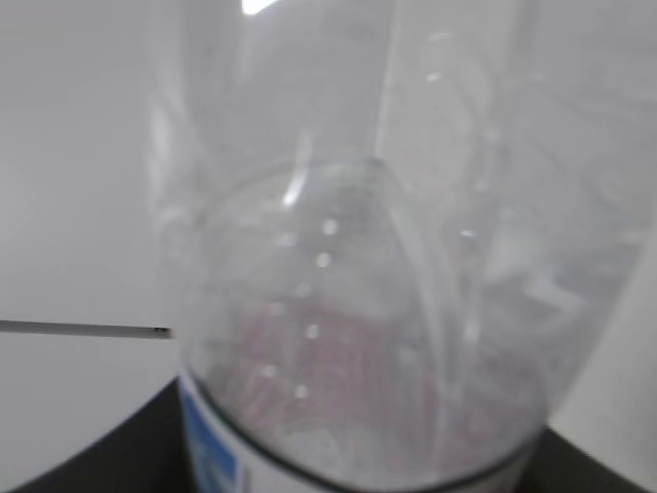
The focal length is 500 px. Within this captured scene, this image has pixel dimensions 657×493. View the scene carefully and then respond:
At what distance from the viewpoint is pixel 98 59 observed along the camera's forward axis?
0.36 metres

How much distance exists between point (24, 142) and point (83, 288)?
12.0 centimetres

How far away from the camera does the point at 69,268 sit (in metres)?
0.41

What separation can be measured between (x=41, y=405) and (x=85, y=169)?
190mm

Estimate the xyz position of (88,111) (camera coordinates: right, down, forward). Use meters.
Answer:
(-0.177, -0.088, 0.370)

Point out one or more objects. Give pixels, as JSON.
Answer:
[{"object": "bottle", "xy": [359, 309]}]

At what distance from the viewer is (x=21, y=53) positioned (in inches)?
14.03

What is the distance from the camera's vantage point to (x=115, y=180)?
0.39 m

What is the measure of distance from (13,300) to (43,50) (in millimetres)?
201

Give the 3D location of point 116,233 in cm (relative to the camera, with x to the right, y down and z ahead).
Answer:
(-17.1, 0.1, 40.3)

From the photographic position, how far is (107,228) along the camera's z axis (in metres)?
0.40

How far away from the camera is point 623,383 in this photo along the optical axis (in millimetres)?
318

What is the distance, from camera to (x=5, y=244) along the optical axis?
403 millimetres

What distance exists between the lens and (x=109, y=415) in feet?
1.33

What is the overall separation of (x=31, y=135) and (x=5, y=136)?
0.74 inches
